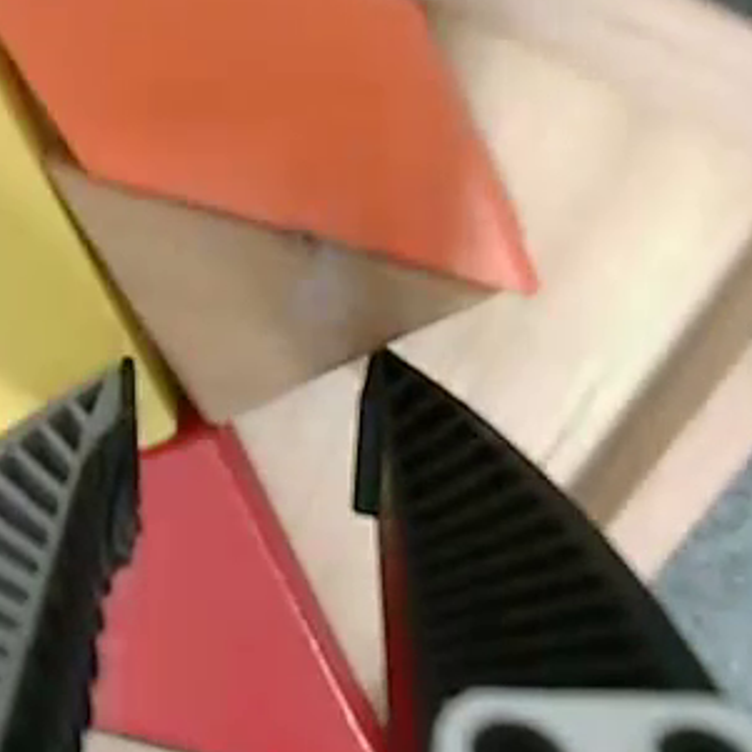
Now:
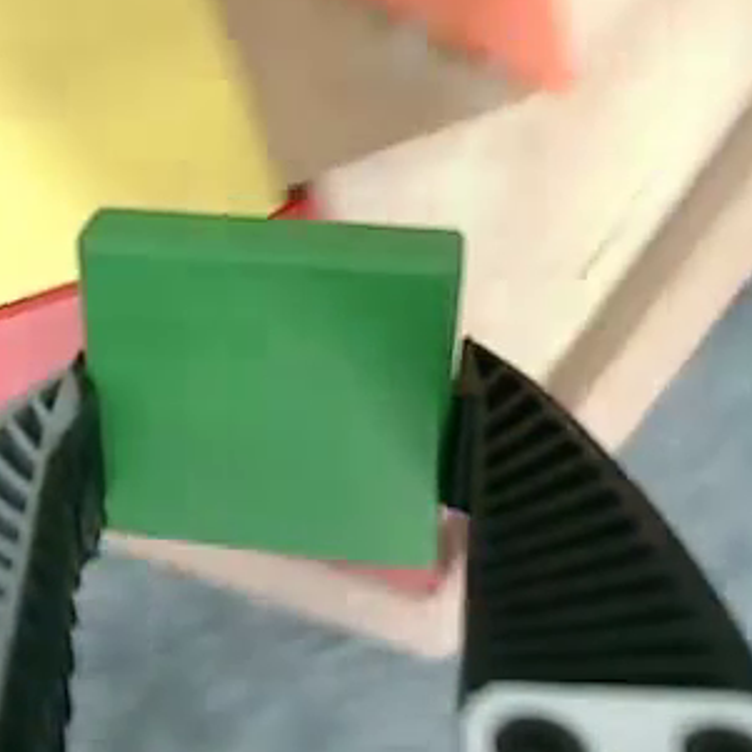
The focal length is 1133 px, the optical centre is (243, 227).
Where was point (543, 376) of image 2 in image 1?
hidden
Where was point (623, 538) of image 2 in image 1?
on the gripper
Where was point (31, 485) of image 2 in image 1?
on the gripper
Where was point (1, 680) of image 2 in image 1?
on the gripper
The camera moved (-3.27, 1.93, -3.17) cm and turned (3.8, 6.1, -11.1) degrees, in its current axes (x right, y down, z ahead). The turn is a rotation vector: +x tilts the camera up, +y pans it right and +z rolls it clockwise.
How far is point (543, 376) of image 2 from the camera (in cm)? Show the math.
Same point in image 1: hidden, so can't triangulate
Estimated depth ≈ 15.7 cm
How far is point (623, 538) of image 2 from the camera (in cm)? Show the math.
Same point in image 1: it moves with the camera, so can't triangulate
Estimated depth ≈ 9.5 cm
